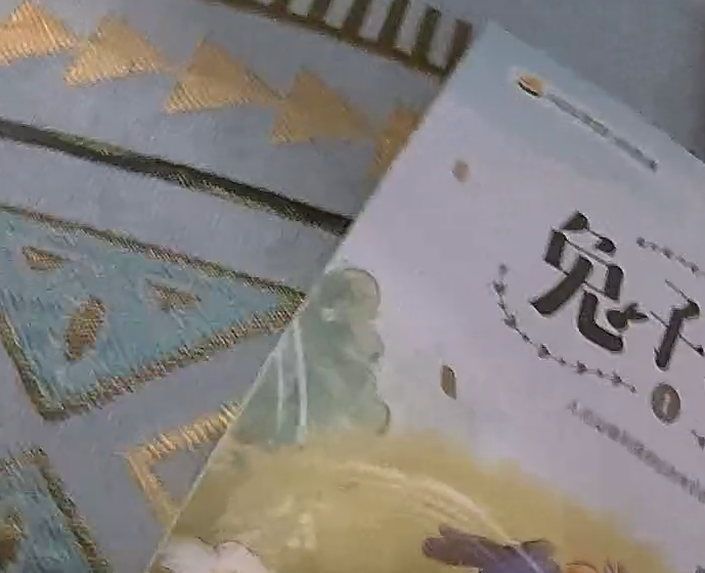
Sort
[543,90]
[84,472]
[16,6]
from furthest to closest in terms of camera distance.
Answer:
[543,90] → [16,6] → [84,472]

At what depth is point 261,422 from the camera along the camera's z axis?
123mm

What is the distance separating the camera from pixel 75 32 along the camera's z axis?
0.14m

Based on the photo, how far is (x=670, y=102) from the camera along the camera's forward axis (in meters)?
0.21

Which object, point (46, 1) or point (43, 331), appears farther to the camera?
point (46, 1)

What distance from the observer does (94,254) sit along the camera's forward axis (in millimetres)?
127

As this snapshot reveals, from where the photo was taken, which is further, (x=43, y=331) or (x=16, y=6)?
(x=16, y=6)

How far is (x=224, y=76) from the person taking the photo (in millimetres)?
152

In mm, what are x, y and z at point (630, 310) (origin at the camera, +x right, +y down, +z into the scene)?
(71, 4, 151)

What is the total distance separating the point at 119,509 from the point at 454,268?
0.295ft

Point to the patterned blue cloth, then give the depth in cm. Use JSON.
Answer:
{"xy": [81, 199], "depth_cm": 13.0}

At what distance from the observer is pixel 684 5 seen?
24.7 centimetres

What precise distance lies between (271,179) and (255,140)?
0.01 meters

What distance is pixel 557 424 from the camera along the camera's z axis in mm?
134

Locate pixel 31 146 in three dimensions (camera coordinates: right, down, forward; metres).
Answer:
(-0.073, -0.036, 0.131)

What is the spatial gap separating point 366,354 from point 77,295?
62 millimetres

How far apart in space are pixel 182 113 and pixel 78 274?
0.155 feet

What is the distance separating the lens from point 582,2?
0.701 feet
